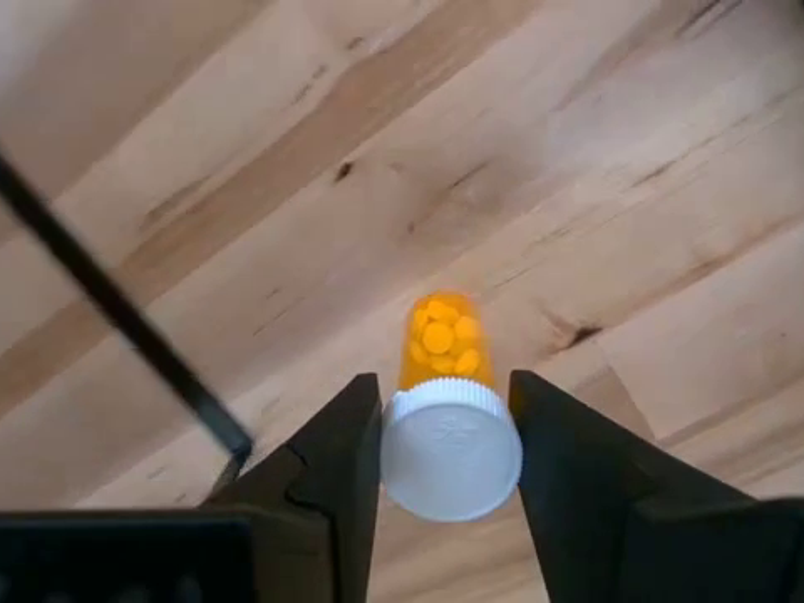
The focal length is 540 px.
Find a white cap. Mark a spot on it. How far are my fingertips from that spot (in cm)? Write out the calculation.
Where the fingertips would meet: pixel (450, 394), depth ~ 10.9 cm
White cap: pixel (451, 443), depth ~ 9.4 cm
Ahead = object depth - fingertip depth = 9.4 - 10.9 = -1.5 cm
Right of the fingertips ~ -0.1 cm
Down from the fingertips ~ 0.6 cm
Total distance = sqrt(ahead**2 + right**2 + down**2) = sqrt((-1.5)**2 + (-0.1)**2 + 0.6**2) = 1.6 cm
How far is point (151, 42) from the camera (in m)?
0.157
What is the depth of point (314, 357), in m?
0.186
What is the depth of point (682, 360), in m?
0.173
